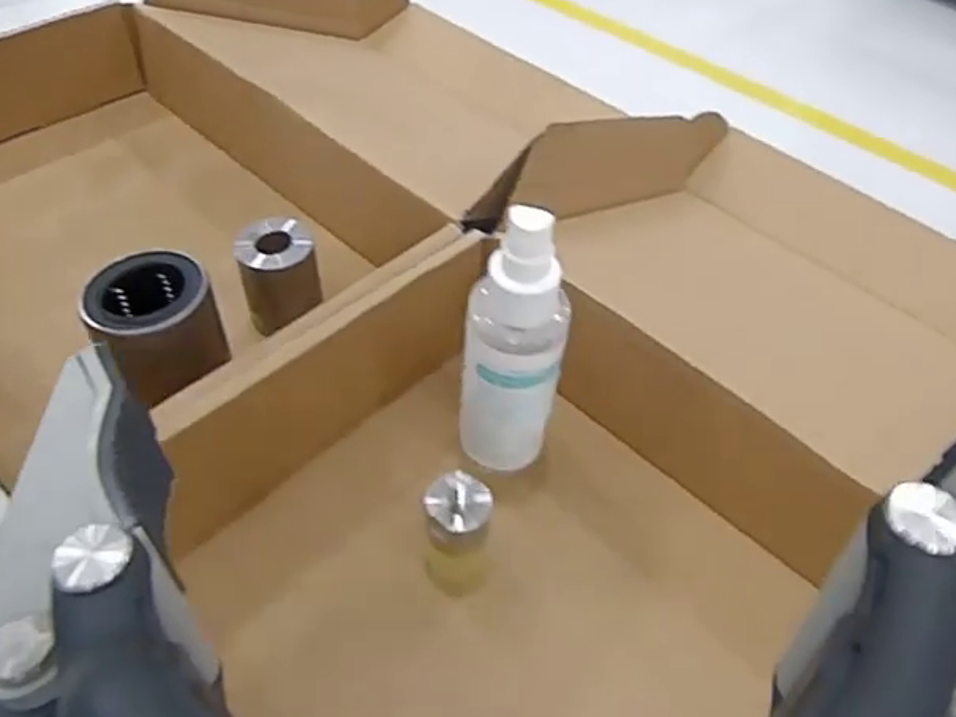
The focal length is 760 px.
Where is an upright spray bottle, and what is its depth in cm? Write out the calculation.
Position in the image: (511, 356)
Edge pixels: (465, 330), (564, 350)
Apparent span = √((564 − 465)² + (350 − 330)²) = 101 px
Real span ≈ 3.9 cm
Depth = focal length × real span / apparent span = 760 × 3.9 / 101 = 29.3 cm
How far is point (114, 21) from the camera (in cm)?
50.1
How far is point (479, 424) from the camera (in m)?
0.328
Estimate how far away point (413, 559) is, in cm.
31.7
